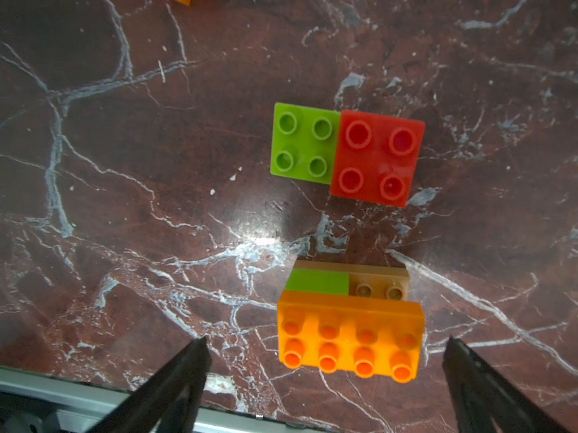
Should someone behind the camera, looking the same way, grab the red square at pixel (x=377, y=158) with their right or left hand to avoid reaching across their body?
Right
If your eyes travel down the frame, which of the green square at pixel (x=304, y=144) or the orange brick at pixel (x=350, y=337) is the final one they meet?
The orange brick
